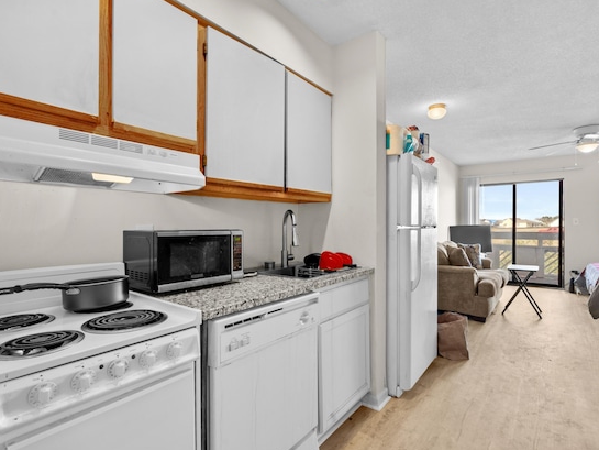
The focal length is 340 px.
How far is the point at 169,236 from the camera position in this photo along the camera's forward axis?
154 centimetres

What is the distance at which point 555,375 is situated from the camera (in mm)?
2712

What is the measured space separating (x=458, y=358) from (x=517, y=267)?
2.50m

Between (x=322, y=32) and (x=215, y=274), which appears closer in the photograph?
(x=215, y=274)

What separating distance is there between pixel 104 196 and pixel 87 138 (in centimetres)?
46

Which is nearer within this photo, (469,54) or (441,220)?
(469,54)

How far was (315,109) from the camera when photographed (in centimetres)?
239

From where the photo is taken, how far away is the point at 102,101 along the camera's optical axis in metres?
1.35

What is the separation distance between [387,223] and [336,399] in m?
1.22

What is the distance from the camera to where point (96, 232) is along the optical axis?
1623 millimetres

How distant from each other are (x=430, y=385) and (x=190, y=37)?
2.80m

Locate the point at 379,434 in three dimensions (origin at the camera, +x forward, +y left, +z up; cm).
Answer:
(201, -48, -125)

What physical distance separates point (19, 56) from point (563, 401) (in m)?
3.51

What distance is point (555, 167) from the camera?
6202 millimetres

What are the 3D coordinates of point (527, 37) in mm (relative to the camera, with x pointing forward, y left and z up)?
(2388, -1643, 1349)

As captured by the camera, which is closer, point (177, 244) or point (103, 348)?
point (103, 348)

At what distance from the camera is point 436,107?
3718 millimetres

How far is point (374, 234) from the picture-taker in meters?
2.33

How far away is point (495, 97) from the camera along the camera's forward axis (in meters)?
3.49

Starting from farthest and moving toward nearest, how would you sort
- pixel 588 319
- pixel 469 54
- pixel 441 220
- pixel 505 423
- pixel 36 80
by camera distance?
pixel 441 220
pixel 588 319
pixel 469 54
pixel 505 423
pixel 36 80

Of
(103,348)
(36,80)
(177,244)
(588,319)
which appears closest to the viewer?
(103,348)

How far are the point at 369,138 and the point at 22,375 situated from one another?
84.4 inches

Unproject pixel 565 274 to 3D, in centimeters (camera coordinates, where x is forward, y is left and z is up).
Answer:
(616, -496, -92)
